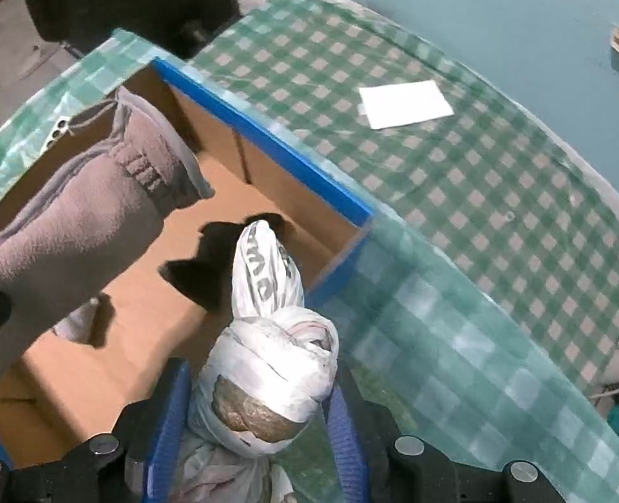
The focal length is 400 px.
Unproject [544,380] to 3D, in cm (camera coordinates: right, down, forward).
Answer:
(22.6, 11.6, 31.3)

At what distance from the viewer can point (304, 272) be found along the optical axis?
1.119 ft

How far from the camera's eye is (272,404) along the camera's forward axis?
101mm

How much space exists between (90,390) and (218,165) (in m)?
0.246

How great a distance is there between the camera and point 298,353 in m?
0.107

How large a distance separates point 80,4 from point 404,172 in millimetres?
877

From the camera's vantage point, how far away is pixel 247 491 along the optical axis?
109 mm

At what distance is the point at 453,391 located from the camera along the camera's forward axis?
1.023ft

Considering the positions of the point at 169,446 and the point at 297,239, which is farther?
the point at 297,239

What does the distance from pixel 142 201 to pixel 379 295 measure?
22.7 cm

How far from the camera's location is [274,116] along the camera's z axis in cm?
81.7

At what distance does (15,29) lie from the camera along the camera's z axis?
1.514 metres

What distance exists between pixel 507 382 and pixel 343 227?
0.208m

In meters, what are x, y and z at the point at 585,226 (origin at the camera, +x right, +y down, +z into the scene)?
(0.621, -0.063, 0.732)

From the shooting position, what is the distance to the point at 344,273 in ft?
0.900

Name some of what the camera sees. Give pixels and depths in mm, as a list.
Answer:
- knotted white plastic bag (271, 370): 105 mm
- box (116, 370): 308 mm
- mitten (90, 215): 146 mm

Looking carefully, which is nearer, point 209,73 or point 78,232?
point 78,232

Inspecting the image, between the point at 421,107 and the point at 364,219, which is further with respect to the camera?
the point at 421,107
